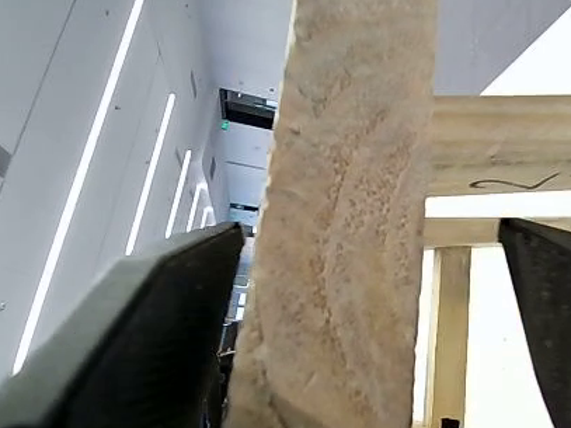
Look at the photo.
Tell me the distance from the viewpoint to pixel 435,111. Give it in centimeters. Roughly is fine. 9 centimeters
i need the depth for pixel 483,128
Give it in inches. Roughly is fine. 4 inches
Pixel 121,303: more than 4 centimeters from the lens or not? yes
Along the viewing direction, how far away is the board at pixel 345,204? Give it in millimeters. 80 millimeters
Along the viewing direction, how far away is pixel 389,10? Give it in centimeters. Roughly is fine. 9 centimeters
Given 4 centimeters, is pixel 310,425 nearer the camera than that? no
